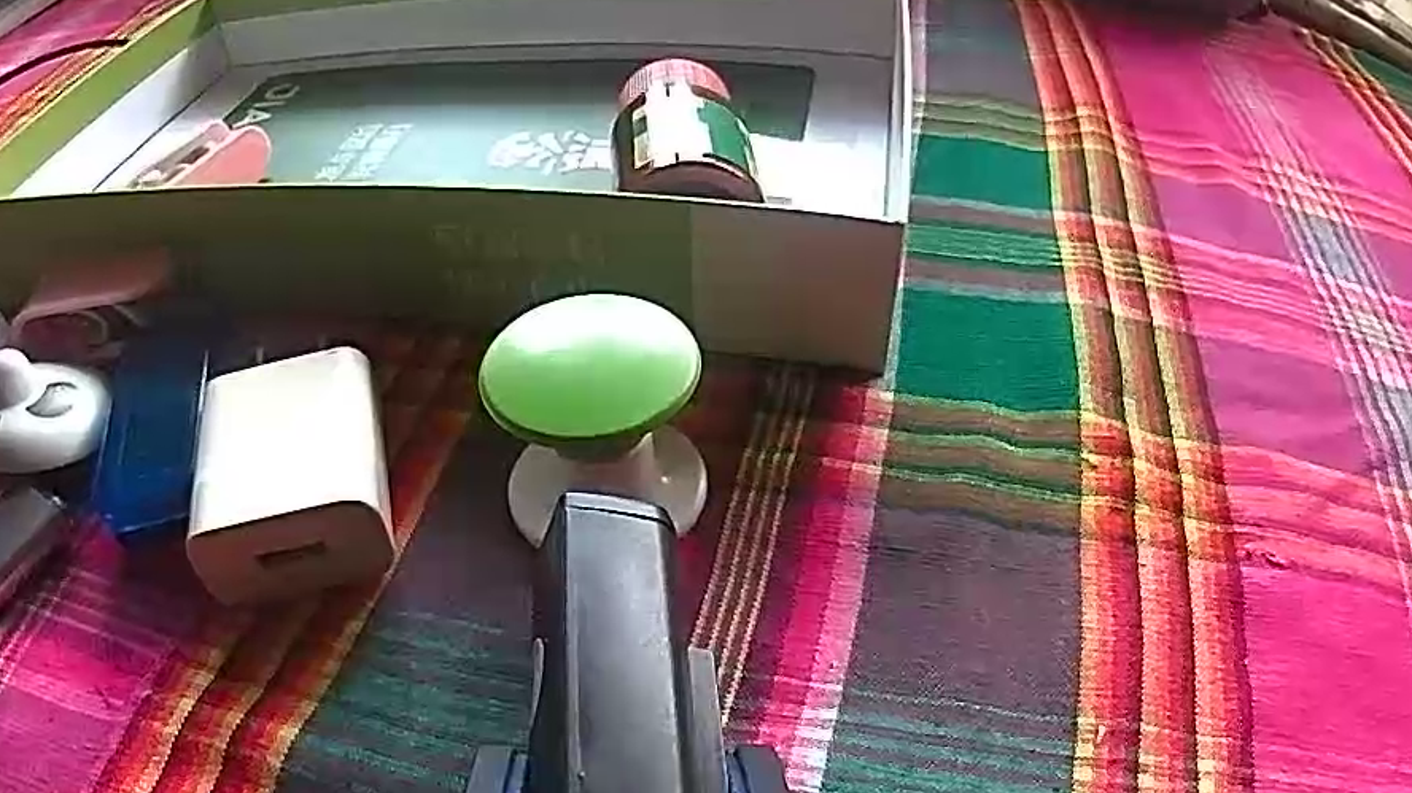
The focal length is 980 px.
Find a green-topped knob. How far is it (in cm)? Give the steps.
Pixel: (589, 379)
Edge pixels: (497, 423), (681, 409)
Size in pixels = √((681 − 497)² + (423 − 409)²) = 185 px
Actual size ≈ 2.7 cm
Depth = focal length × actual size ÷ size in pixels = 980 × 2.7 ÷ 185 = 14.3 cm
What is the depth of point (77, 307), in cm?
19.0
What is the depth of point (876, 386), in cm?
18.0
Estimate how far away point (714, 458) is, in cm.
17.1
